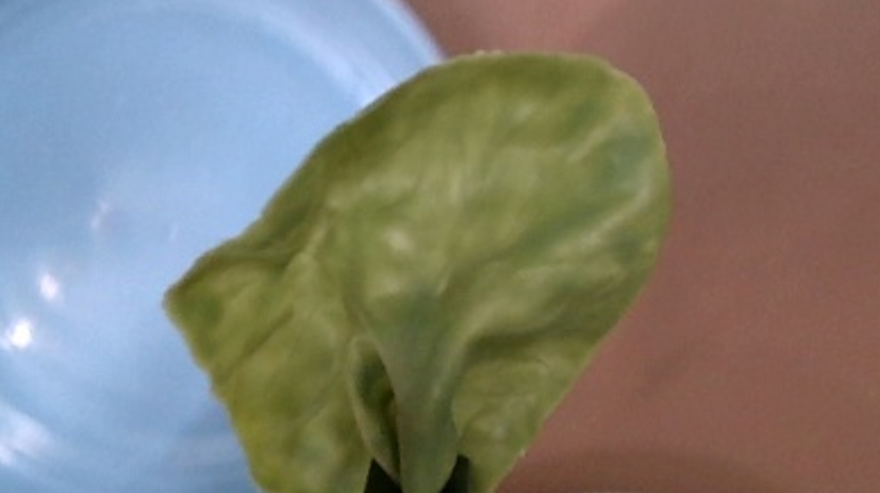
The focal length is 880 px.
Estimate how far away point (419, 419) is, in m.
0.147
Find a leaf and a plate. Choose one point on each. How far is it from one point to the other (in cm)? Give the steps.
Leaf: at (419, 294), depth ≈ 14.7 cm
Plate: at (87, 85), depth ≈ 26.6 cm
Offset in the image plane ≈ 11.9 cm
Depth offset = 26.6 − 14.7 = 11.9 cm
Distance = √(offset in the image plane² + depth offset²) = √(11.9² + 11.9²) = 16.8 cm
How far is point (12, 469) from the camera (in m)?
0.268
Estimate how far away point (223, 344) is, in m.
0.149
